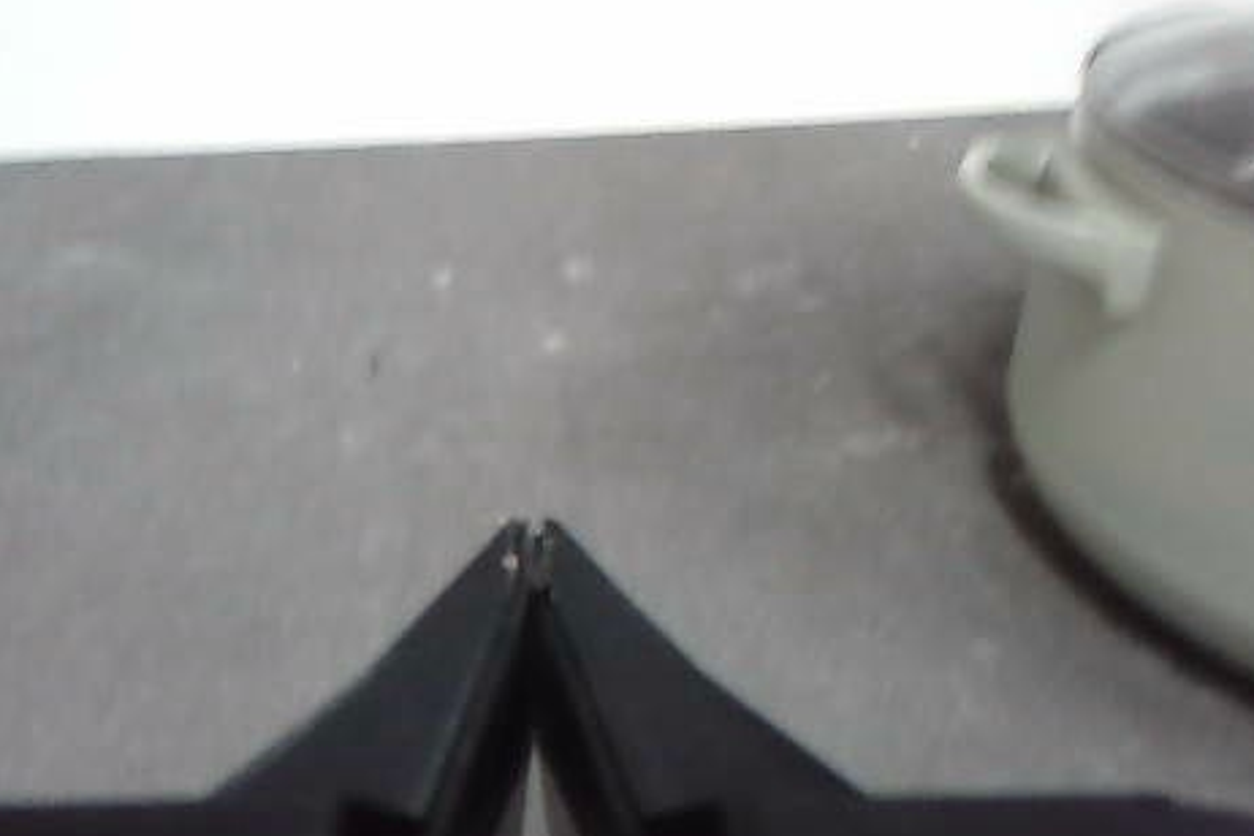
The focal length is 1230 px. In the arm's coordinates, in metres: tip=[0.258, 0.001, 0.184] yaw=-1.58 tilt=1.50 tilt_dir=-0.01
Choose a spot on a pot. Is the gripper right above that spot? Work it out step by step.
Pot: pixel (1195, 359)
Spot straight below the gripper: below the image
Offset right in the image: about 0.167 m
Offset up in the image: about 0.173 m
Image right, in the arm's axes = (cos(yaw), sin(yaw)) = (cos(-1.58), sin(-1.58)) = (-0.009, -1.000)
Image up, in the arm's axes = (-sin(yaw), cos(yaw)) = (1.000, -0.009)
Move = offset right * image right + offset up * image up = 0.167 * (-0.009, -1.000) + 0.173 * (1.000, -0.009) = (0.171, -0.169) m
Goal = tip + move = (0.258, 0.001) + (0.171, -0.169) = (0.429, -0.168) m
Length of the move = sqrt(0.171^2 + (-0.169)^2) = 0.240 m
Lined up (within 0.02 m)? 0.240 >= 0.02, so no
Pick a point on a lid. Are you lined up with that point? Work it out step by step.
Lid: pixel (1244, 101)
Spot straight below the gripper: below the image
Offset right in the image: about 0.243 m
Offset up in the image: about 0.307 m
Image right, in the arm's axes = (cos(yaw), sin(yaw)) = (cos(-1.58), sin(-1.58)) = (-0.009, -1.000)
Image up, in the arm's axes = (-sin(yaw), cos(yaw)) = (1.000, -0.009)
Move = offset right * image right + offset up * image up = 0.243 * (-0.009, -1.000) + 0.307 * (1.000, -0.009) = (0.305, -0.246) m
Goal = tip + move = (0.258, 0.001) + (0.305, -0.246) = (0.563, -0.245) m
Length of the move = sqrt(0.305^2 + (-0.246)^2) = 0.392 m
Lined up (within 0.02 m)? 0.392 >= 0.02, so no
